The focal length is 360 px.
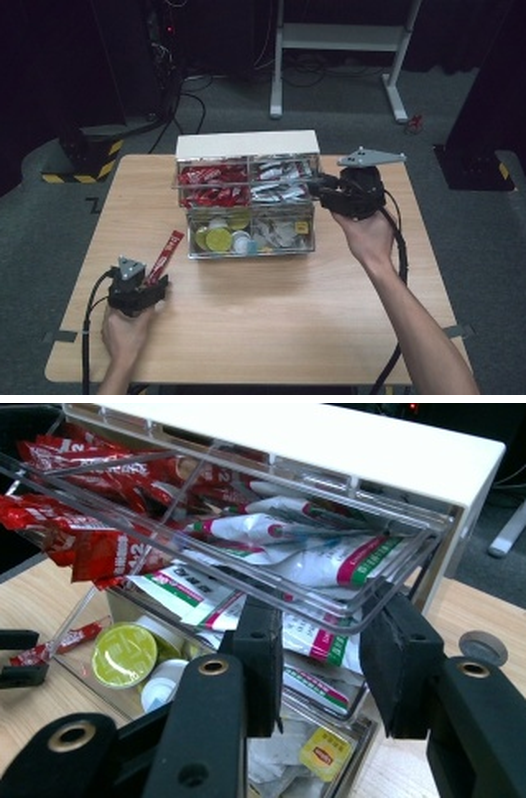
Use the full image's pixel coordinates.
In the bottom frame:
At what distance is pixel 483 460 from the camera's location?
0.146 m

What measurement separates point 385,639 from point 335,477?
91mm

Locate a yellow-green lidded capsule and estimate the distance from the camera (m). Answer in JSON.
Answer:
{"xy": [124, 654], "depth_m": 0.301}

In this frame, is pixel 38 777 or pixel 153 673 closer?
pixel 38 777

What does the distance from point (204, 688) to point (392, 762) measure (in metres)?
0.291

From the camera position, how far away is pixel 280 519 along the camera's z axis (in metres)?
0.175

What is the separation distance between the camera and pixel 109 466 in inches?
8.40

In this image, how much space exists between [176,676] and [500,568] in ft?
4.596

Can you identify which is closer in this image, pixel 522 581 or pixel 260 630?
pixel 260 630

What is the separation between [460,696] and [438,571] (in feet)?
0.274

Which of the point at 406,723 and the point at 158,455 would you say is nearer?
the point at 406,723

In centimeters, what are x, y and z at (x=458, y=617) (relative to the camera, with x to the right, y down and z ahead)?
(22.6, 2.0, 39.6)

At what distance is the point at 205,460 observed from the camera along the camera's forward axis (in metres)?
0.218

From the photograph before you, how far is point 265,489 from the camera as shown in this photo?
201 millimetres

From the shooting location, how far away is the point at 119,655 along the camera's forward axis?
0.987ft

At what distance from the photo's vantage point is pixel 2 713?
1.237 ft

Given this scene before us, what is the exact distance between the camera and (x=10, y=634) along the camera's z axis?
16.02 inches

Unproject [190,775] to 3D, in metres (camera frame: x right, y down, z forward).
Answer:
(-0.010, 0.025, 0.051)
